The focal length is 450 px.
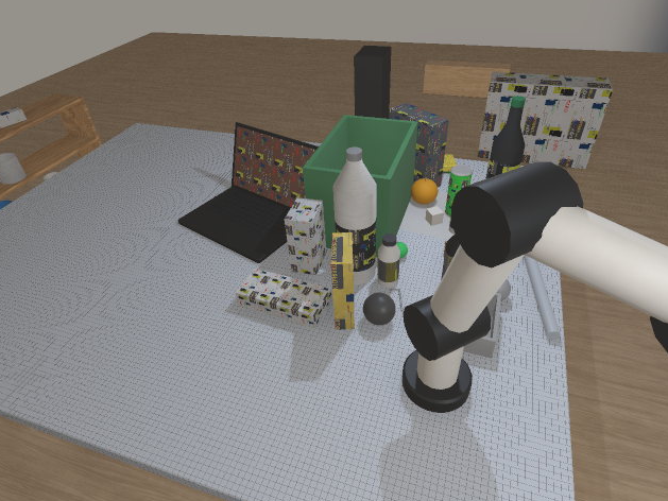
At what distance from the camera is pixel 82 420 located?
78.2 centimetres

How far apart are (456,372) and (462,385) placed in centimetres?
3.8

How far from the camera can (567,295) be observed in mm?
1999

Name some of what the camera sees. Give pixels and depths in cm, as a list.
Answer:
- ball (379, 309): 87.5 cm
- box (306, 236): 97.4 cm
- bottle (357, 213): 88.9 cm

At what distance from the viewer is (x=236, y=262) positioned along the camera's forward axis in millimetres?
1093

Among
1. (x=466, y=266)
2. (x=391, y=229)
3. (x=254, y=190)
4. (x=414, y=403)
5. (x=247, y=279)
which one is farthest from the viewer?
(x=254, y=190)

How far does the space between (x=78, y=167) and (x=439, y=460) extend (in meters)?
1.457

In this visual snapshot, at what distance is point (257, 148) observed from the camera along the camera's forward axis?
4.100 feet

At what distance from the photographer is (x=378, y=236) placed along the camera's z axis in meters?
1.042

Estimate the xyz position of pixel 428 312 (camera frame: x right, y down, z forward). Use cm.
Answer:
(13.8, 9.1, 65.6)

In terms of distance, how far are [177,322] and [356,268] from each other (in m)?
0.399

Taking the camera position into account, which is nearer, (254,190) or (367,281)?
(367,281)

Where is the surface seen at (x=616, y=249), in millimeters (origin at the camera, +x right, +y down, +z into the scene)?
(276, -1, 437)

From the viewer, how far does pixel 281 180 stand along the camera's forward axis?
122.7 cm

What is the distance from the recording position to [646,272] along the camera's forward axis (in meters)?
0.432

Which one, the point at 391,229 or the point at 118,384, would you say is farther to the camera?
the point at 391,229

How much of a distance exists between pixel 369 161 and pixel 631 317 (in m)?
1.414

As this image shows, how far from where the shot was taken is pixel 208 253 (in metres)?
1.127
